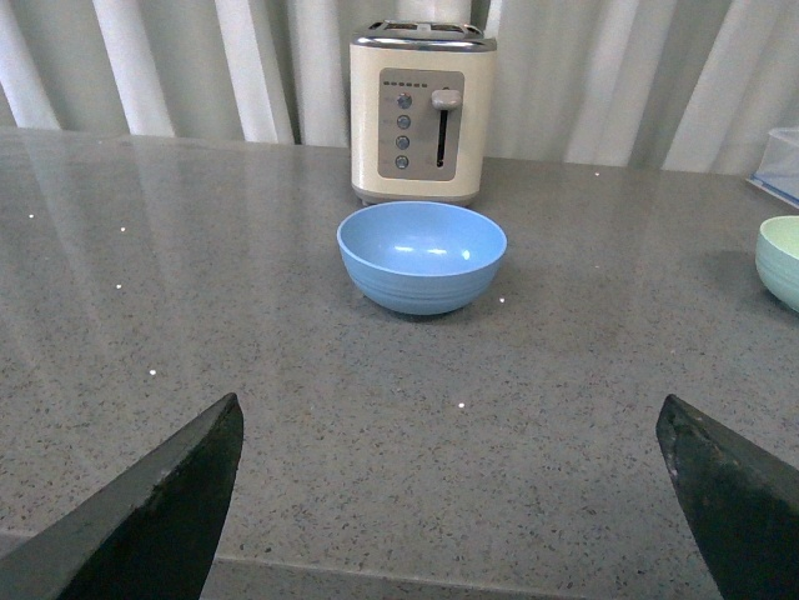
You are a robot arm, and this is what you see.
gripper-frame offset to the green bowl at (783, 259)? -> right: 30.4 cm / down: 9.7 cm / forward: 28.8 cm
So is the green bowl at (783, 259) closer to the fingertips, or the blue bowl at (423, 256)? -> blue bowl
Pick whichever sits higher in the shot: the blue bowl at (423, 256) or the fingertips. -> the blue bowl at (423, 256)
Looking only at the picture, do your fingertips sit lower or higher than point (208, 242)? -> lower
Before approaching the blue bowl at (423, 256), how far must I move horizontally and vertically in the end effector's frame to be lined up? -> right: 1.5 cm / down: 12.3 cm
